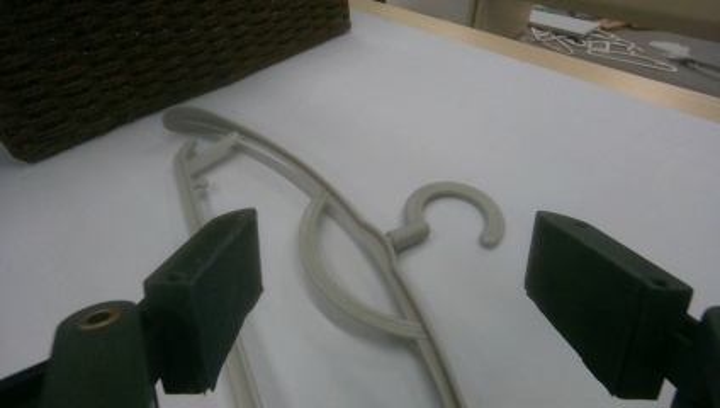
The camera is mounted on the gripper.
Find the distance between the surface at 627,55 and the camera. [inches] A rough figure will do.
roughly 70 in

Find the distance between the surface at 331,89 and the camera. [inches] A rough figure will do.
roughly 15 in

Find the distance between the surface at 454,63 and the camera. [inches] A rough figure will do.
roughly 16 in

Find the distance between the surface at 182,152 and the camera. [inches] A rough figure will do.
roughly 12 in

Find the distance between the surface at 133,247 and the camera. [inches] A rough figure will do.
roughly 9 in

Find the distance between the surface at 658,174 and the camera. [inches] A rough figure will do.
roughly 11 in

